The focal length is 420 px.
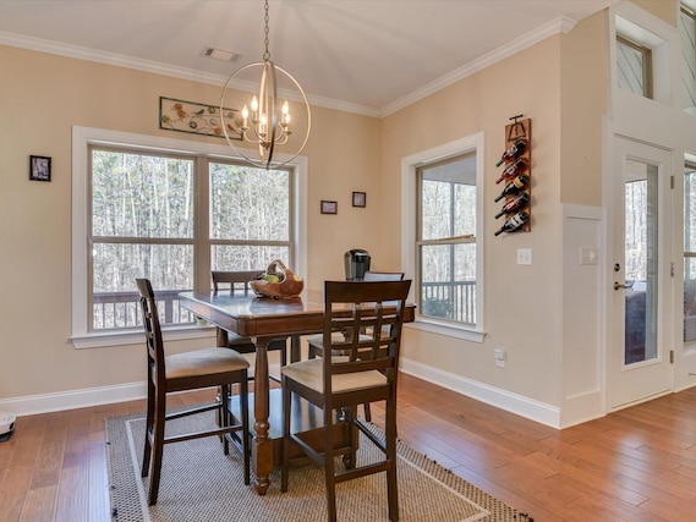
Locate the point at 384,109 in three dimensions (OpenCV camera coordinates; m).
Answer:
(0.39, -1.62, 4.53)

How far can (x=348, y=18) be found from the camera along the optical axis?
9.24 feet

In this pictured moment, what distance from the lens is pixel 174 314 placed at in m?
3.63

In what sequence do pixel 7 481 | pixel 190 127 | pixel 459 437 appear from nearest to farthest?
1. pixel 7 481
2. pixel 459 437
3. pixel 190 127

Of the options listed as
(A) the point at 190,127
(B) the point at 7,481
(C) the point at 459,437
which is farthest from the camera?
(A) the point at 190,127

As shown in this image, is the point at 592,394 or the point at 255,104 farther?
the point at 592,394

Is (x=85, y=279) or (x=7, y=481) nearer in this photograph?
(x=7, y=481)

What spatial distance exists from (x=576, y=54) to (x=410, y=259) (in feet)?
7.02

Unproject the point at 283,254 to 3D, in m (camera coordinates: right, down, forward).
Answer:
(-0.64, -0.06, 4.13)

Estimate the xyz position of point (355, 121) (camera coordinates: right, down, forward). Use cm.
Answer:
(8, -147, 447)

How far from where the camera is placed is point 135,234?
3451 mm

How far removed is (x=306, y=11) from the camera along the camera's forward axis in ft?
8.93

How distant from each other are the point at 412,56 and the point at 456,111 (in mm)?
616

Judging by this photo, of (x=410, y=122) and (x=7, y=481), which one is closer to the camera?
(x=7, y=481)

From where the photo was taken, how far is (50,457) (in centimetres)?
235

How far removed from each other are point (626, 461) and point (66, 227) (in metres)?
3.97

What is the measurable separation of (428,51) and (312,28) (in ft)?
3.10

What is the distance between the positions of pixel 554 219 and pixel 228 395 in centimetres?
237

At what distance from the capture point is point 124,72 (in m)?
3.33

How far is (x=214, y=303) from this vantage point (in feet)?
7.33

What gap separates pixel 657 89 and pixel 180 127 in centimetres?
405

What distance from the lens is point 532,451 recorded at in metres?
2.49

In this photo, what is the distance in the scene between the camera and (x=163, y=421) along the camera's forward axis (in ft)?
6.19
